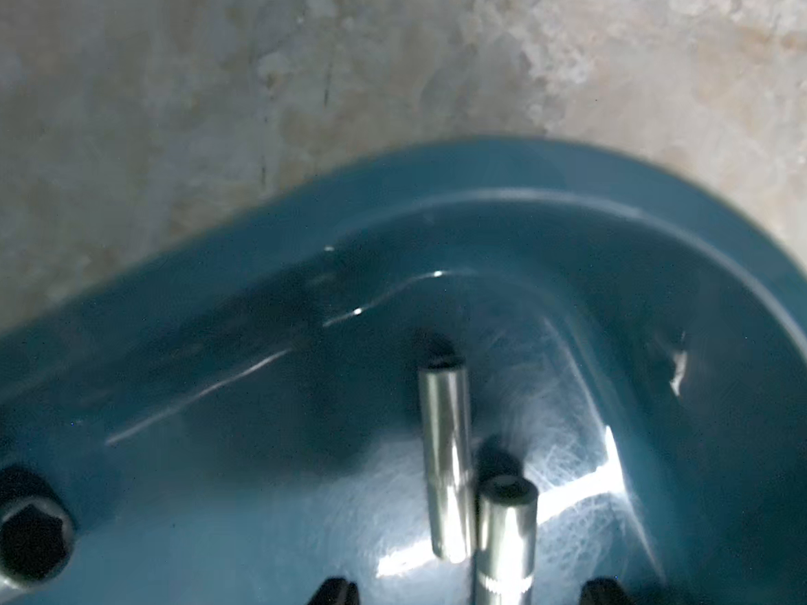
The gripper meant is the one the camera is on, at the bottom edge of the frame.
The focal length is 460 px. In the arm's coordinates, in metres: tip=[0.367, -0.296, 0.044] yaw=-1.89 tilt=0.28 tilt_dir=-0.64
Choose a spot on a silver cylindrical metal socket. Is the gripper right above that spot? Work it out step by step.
Silver cylindrical metal socket: at (507, 494)
Spot straight below the gripper: (462, 525)
Error right in the picture ≈ 0.012 m
Error up in the picture ≈ 0.008 m
Picture right, in the arm's axes = (cos(yaw), sin(yaw)) = (cos(-1.89), sin(-1.89)) = (-0.314, -0.949)
Picture up, in the arm's axes = (-sin(yaw), cos(yaw)) = (0.949, -0.314)
Move = error right · picture right + error up · picture up = 0.012 · (-0.314, -0.949) + 0.008 · (0.949, -0.314) = (0.004, -0.014) m
Goal = tip + move = (0.367, -0.296) + (0.004, -0.014) = (0.371, -0.310) m
Length of the move = √(0.004² + (-0.014)²) = 0.015 m
Lined up (within 0.02 m)? 0.015 < 0.02, so yes
